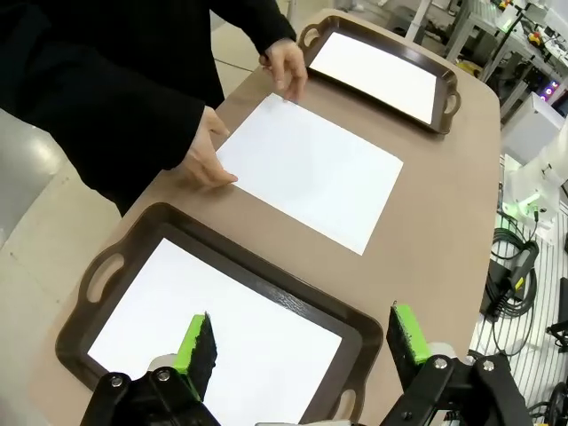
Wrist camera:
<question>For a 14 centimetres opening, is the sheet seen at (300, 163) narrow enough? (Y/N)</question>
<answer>N.</answer>
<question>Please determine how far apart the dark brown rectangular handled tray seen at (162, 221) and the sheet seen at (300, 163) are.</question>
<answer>24.9 centimetres.</answer>
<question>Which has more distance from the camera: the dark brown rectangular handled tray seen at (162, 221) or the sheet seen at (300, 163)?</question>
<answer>The sheet.</answer>
